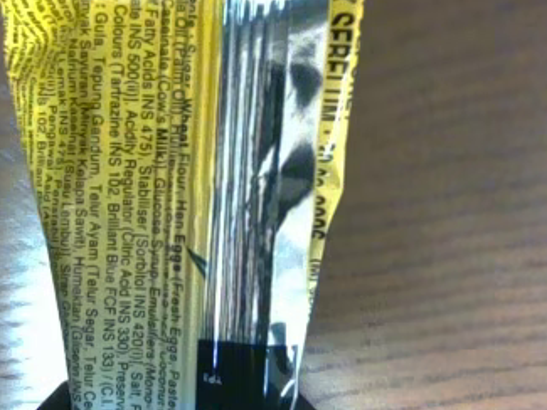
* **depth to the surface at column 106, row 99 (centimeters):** 6.8
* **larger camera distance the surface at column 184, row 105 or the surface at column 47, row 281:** surface at column 47, row 281
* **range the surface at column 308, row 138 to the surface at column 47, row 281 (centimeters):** 6.0
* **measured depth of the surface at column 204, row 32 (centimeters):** 6.8
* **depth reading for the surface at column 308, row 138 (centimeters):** 7.0
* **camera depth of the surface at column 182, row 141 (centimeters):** 6.9
